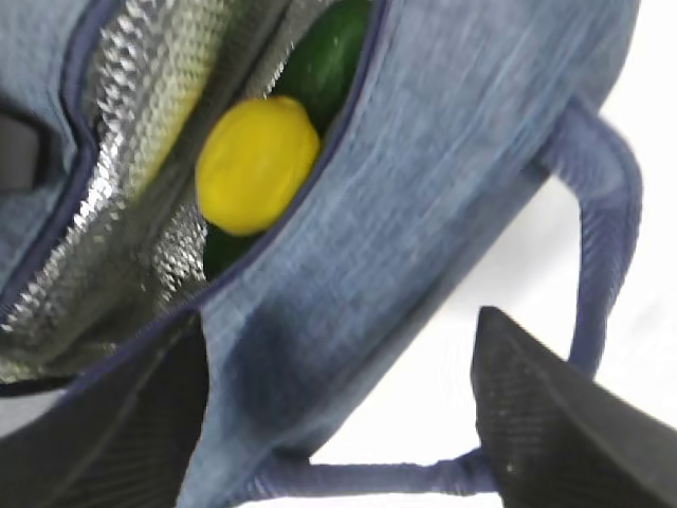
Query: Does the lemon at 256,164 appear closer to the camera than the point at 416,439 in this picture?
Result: yep
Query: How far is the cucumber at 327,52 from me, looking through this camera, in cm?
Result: 23.2 centimeters
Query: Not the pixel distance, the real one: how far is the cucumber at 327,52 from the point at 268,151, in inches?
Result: 2.3 inches
